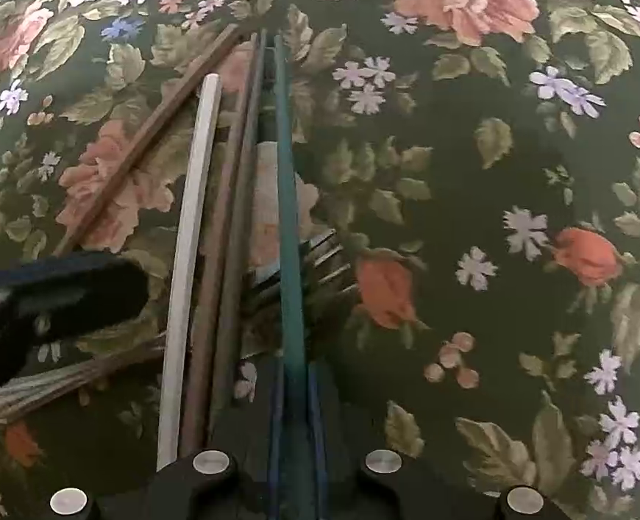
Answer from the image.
**Need depth of the floral cloth seen at 562,188 from the camera. I need it in metres.**
0.125 m

**Which object lies further away from the lens, the spot at 521,401 or the spot at 209,364?**
The spot at 209,364

**Report the depth value at the spot at 619,70. I need it in metres.**
0.139 m

**What distance is there between the green chopstick seen at 291,247 and the floral cloth seen at 562,188 (metres)?**
0.085 m

**is the green chopstick seen at 291,247 further away than 0.3 m from cam**
No

